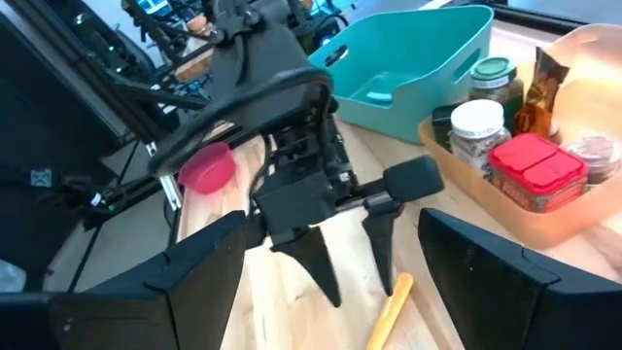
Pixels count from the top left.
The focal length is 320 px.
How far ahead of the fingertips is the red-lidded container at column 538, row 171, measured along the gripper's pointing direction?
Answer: roughly 148 millimetres
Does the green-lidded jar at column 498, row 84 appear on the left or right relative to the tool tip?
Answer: right
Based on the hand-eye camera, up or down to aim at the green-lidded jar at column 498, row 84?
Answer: up
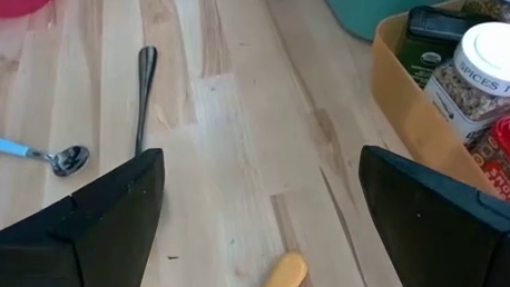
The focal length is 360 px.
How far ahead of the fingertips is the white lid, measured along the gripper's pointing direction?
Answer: roughly 93 millimetres
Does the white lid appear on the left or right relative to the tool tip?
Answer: right
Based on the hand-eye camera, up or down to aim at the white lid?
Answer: up
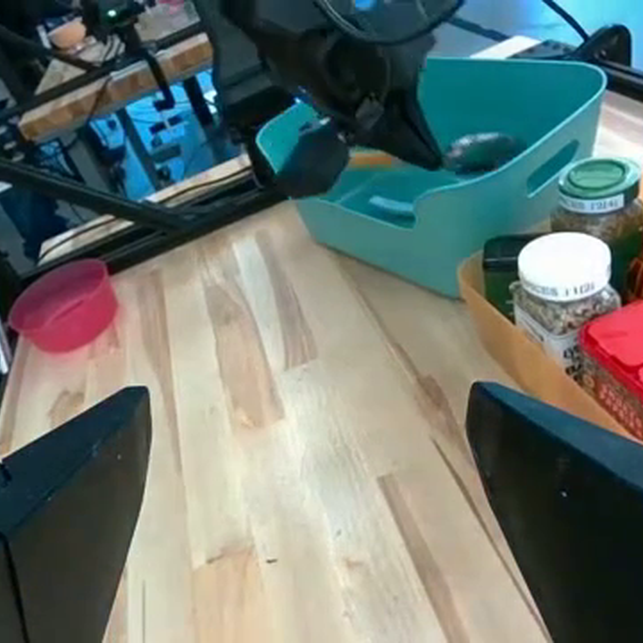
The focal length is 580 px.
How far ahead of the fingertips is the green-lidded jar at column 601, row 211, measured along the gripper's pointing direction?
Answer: roughly 250 millimetres
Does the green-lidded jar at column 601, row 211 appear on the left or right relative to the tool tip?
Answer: right
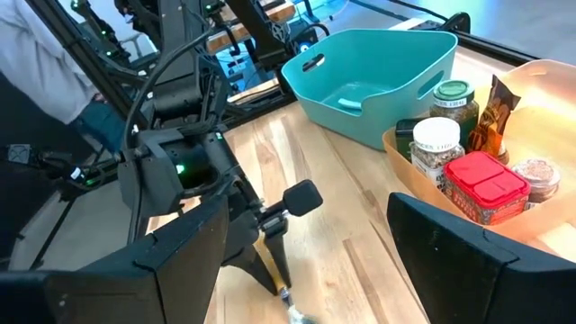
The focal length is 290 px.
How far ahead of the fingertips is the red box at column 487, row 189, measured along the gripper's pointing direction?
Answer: roughly 143 millimetres
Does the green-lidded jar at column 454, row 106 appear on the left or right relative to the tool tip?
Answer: right
